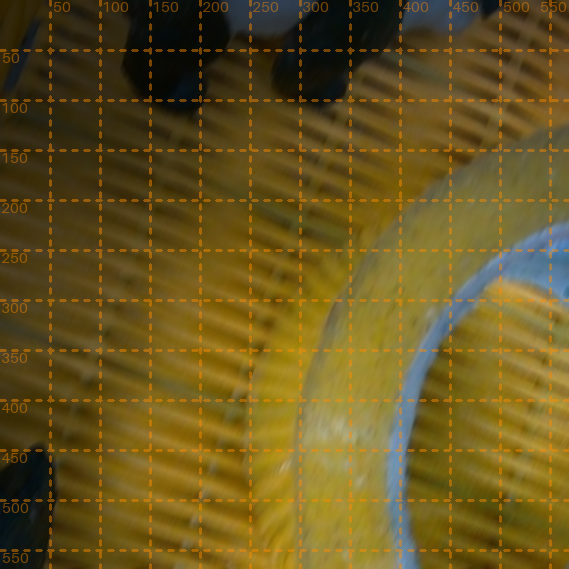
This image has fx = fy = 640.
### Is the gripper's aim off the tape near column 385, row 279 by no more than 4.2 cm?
Yes

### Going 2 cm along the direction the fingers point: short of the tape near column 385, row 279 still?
No

